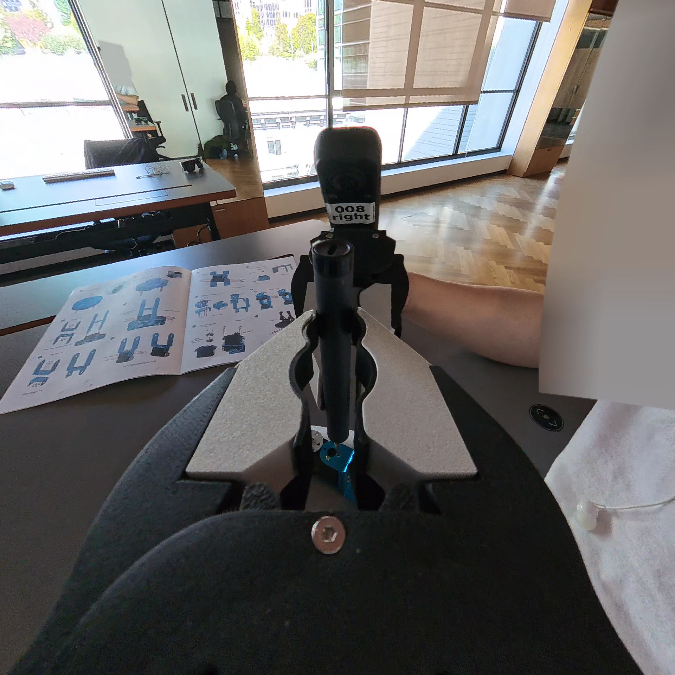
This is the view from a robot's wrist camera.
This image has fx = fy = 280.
how far away is the surface at (193, 136) from the open instruction booklet at (146, 321)
(in mm) -> 3472 millimetres.
Camera-to-open instruction booklet at (146, 321) range in mm? -> 437 millimetres.
Who's farther from the camera here, the surface at (269, 315) or the black pen-shaped power screwdriver at (334, 292)? -> The surface at (269, 315).
How far is the bracket at (341, 471) from me, looking through this camera in mm? -> 236 millimetres.
Between the surface at (481, 280) and the surface at (384, 409), which is further from where the shot was taken? -> The surface at (481, 280).
distance the black pen-shaped power screwdriver at (334, 292) and the bracket at (341, 471)
(in mm) -> 177 millimetres.
What's the straight distance from the surface at (60, 134) over to the surface at (481, 280) in mm? -> 3875 millimetres.
